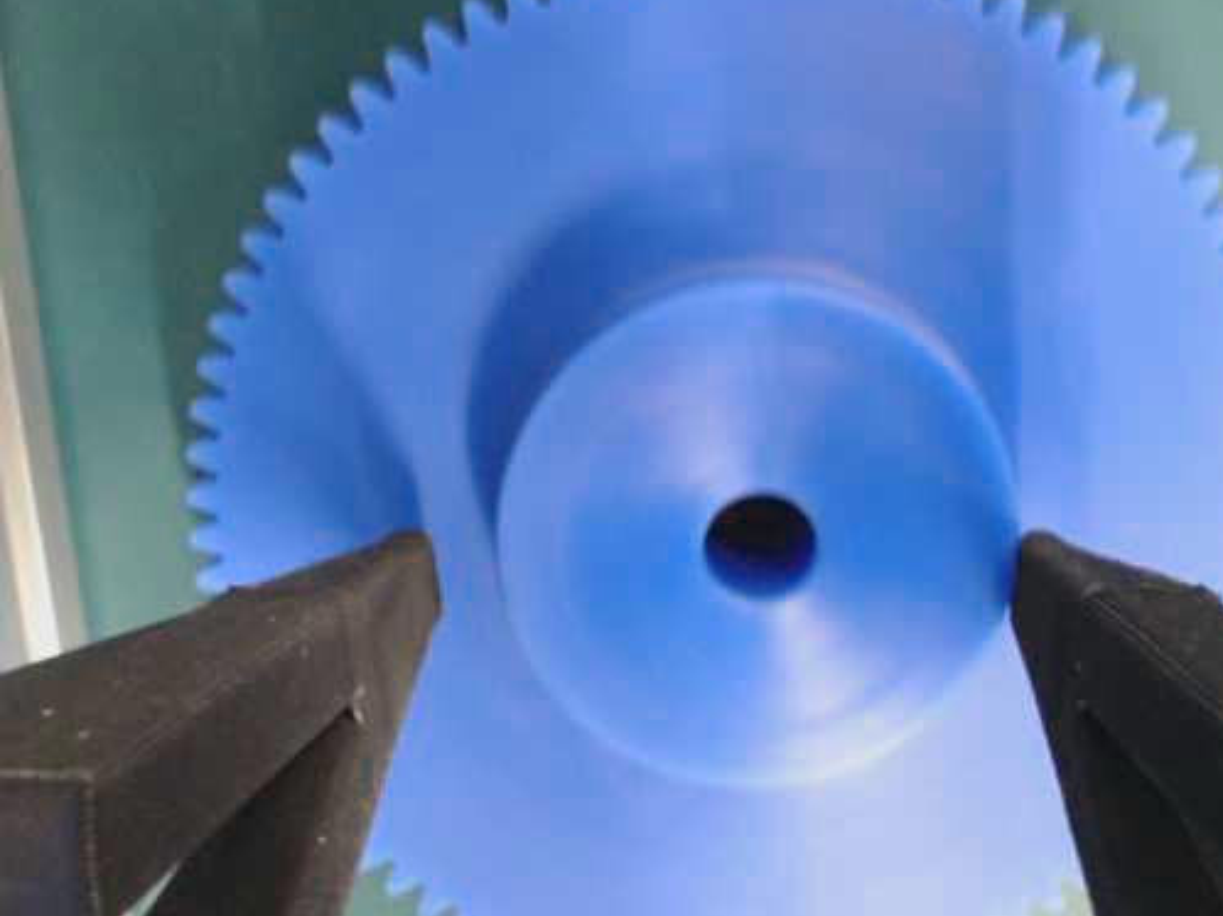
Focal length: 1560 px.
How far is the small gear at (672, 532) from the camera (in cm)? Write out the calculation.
Actual size ≈ 12.3 cm
Edge pixels: (421, 885), (1041, 18)
Apparent size = √((1041 − 421)² + (885 − 18)²) = 1066 px
Distance from the camera = focal length × actual size / apparent size = 1560 × 12.3 / 1066 = 18.0 cm
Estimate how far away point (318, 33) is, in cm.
16.9
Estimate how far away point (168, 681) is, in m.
0.11
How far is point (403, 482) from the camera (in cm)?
17.2
